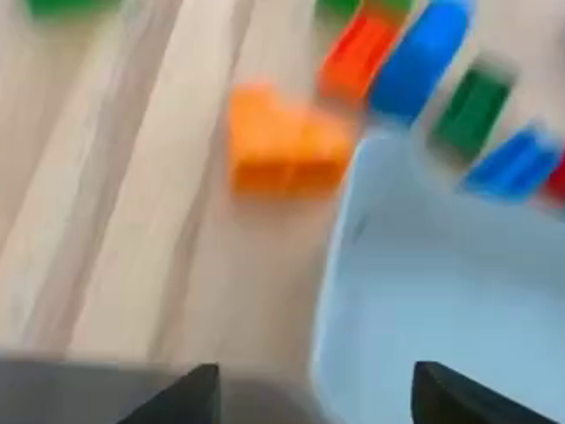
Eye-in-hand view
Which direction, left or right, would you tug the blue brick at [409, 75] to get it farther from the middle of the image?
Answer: Right
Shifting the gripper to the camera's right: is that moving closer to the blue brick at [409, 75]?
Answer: Yes
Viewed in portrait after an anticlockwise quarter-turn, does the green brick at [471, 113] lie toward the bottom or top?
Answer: Top
